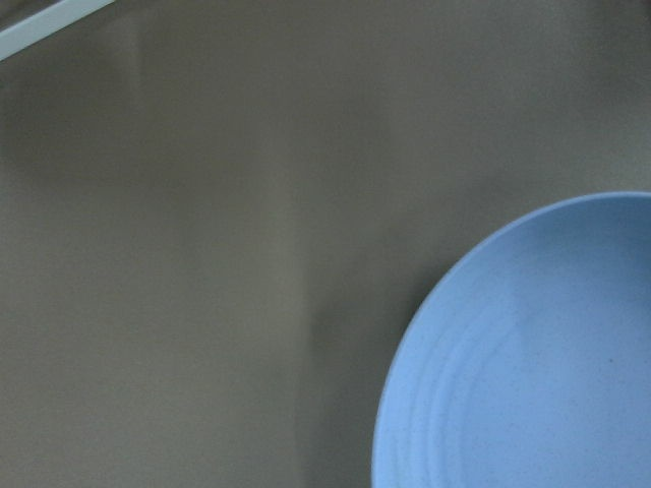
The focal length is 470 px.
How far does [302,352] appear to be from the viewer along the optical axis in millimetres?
215

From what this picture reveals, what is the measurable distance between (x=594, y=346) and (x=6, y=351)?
266 millimetres

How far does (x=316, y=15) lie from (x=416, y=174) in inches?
3.58

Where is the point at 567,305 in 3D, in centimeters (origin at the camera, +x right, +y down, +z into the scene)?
(11.4, 2.8, 22.3)

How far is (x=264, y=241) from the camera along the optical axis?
218mm

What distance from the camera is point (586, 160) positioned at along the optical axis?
23.3 centimetres

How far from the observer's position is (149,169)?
0.711 feet

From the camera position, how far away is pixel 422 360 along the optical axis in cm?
20.5

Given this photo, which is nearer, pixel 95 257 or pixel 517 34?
pixel 95 257

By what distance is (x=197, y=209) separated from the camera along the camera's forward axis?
0.22m

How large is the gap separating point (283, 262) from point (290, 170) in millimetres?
44

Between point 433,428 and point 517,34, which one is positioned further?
point 517,34

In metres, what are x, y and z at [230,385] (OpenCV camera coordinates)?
(-0.043, 0.062, 0.212)

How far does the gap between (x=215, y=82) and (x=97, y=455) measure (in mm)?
175

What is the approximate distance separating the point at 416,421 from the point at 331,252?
0.08 m

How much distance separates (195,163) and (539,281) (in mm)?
168

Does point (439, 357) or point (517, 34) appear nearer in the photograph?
point (439, 357)

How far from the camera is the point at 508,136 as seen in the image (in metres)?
0.23

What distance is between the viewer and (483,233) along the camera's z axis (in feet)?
0.74

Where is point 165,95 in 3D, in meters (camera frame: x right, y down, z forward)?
(-0.075, -0.071, 0.220)

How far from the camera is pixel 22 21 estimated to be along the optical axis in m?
0.21
